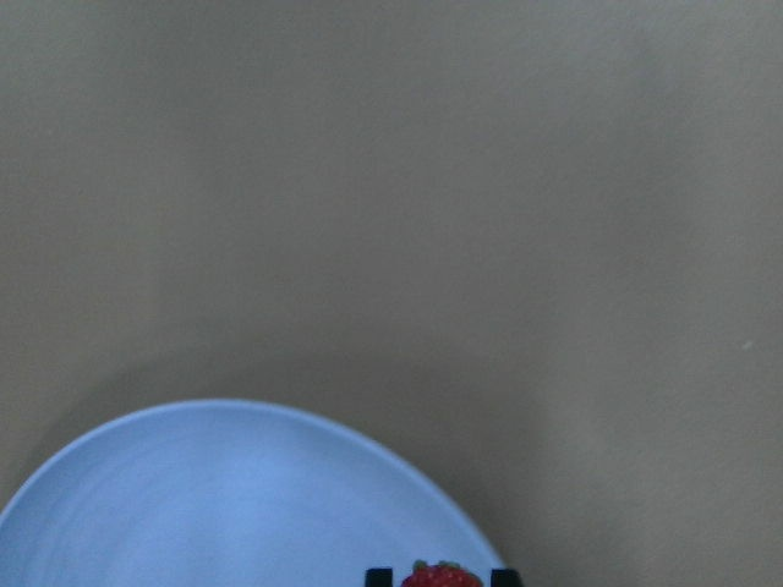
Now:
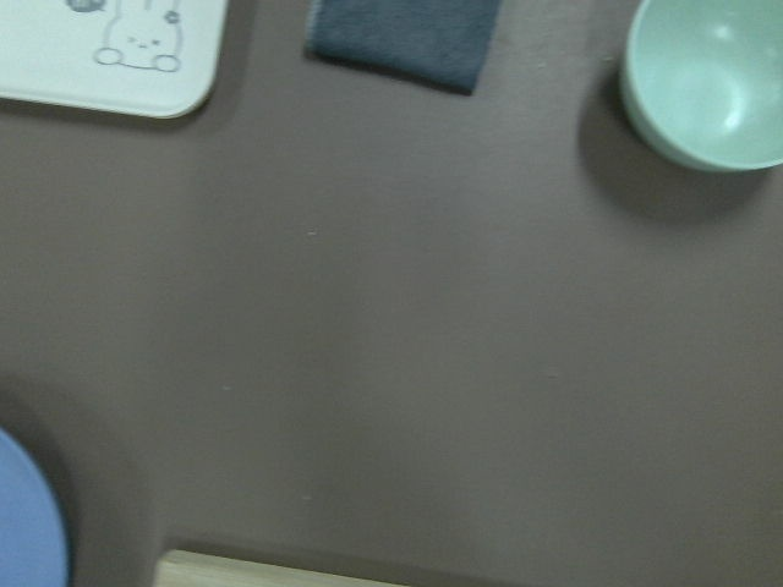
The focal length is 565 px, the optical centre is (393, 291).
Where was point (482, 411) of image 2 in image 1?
out of view
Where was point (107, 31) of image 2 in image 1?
out of view
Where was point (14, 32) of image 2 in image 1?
out of view
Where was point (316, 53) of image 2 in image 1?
out of view
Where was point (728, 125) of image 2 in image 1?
out of view
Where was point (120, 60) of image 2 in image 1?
out of view
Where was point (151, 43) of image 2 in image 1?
out of view
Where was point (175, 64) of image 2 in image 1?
out of view
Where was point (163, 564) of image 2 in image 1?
out of view
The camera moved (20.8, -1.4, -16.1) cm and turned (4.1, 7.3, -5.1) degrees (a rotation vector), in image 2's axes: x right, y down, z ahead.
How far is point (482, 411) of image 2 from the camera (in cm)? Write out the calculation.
Match in image 1: out of view, so can't triangulate
Depth by eye ≈ 37.5 cm
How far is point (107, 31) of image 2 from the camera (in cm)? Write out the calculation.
Match in image 1: out of view, so can't triangulate
Depth by eye ≈ 39.2 cm
